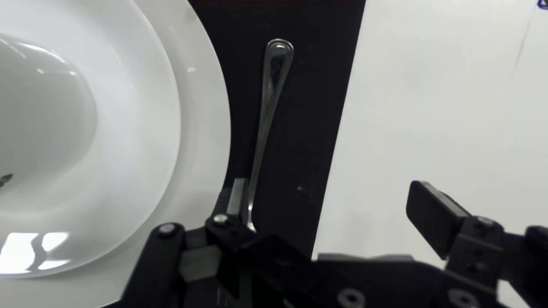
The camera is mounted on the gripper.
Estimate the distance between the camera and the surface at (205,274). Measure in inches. Maybe 4.2in.
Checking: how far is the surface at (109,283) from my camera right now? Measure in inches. 7.3in or so.
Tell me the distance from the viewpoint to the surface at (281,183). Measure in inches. 8.3in from the camera.
